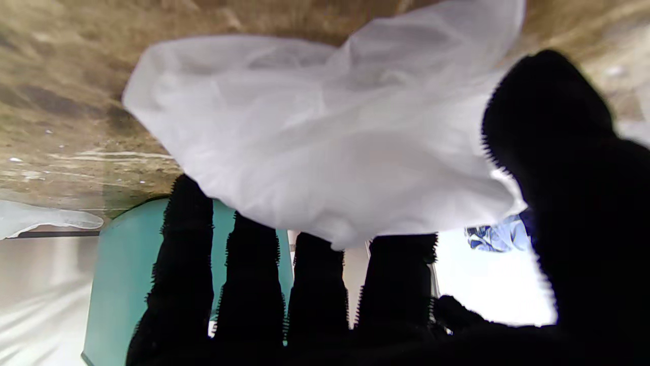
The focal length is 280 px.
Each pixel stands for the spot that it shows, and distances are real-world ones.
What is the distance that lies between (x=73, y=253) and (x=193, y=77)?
1.807 feet

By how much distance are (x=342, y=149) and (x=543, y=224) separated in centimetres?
5.7

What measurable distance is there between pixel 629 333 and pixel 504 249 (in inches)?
54.61

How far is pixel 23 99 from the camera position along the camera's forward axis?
0.300 feet

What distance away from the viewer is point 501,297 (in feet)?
3.99

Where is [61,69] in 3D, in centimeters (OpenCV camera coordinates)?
(-7.4, -3.3, 8.0)

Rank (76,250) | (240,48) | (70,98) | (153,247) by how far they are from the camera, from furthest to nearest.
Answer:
(76,250) → (153,247) → (70,98) → (240,48)

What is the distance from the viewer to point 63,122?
0.11 metres

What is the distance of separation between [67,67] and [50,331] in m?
0.55

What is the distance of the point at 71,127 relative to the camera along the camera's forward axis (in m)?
0.11

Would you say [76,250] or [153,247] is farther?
[76,250]

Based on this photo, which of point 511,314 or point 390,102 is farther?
point 511,314

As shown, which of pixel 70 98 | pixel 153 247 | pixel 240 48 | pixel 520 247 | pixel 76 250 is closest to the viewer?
pixel 240 48

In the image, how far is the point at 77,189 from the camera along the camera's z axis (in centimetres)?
19.9

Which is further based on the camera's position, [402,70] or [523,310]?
[523,310]

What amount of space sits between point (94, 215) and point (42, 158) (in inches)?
7.61

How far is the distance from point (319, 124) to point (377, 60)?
0.03 meters

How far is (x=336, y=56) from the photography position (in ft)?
0.25

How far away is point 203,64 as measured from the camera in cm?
7.4

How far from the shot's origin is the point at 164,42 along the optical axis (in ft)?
0.24

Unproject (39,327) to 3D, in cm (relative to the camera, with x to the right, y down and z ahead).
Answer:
(-42.2, 22.2, 41.4)

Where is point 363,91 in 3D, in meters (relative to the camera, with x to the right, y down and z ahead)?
(0.014, -0.027, 0.082)

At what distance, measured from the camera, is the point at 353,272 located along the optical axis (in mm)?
830
